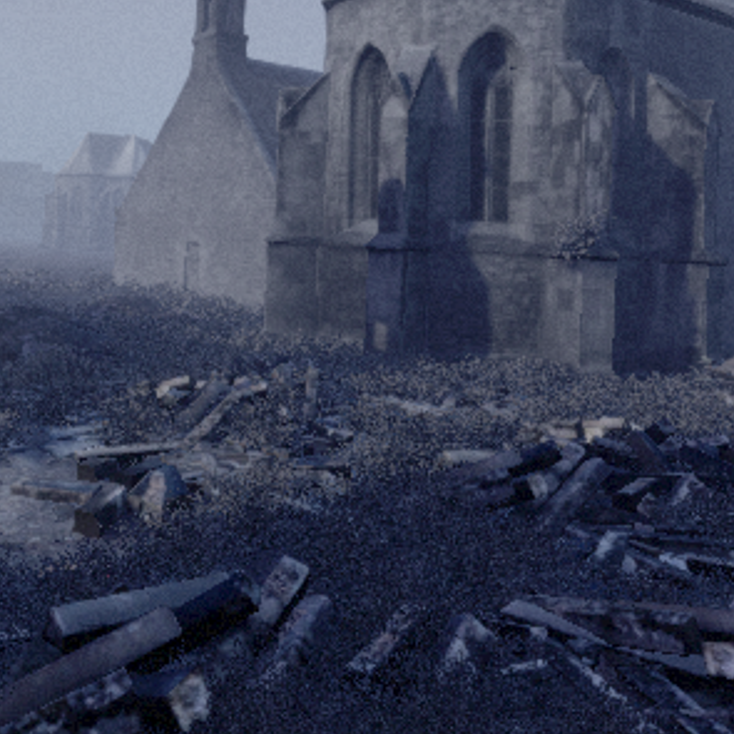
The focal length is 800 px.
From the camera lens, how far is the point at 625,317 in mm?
16235

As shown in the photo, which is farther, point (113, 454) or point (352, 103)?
point (352, 103)

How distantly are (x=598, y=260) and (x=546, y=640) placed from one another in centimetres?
975

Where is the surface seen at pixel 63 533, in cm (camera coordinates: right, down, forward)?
(-242, 127, 643)

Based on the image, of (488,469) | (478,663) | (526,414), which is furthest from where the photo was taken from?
(526,414)

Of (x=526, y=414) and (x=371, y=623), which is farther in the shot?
(x=526, y=414)

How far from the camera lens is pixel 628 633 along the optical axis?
197 inches

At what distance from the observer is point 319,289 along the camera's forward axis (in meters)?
16.8

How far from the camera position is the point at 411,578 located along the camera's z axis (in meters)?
5.62

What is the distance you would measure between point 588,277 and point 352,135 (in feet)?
18.5

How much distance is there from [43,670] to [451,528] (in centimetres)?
305

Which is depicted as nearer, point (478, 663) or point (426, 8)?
point (478, 663)

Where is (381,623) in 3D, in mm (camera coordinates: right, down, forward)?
(52, 1396, 4930)

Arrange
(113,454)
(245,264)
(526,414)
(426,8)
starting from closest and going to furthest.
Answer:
(113,454), (526,414), (426,8), (245,264)

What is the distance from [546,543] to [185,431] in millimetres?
4292

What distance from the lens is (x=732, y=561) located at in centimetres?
673

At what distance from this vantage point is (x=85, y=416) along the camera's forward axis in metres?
9.95

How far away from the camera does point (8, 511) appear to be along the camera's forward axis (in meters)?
6.80

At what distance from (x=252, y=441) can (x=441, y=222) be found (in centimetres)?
756

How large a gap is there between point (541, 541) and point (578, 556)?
50 centimetres

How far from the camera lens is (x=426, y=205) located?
14.8 m

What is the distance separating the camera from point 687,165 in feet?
51.5

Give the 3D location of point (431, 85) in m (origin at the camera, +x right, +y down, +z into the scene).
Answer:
(1.21, -5.28, 14.37)
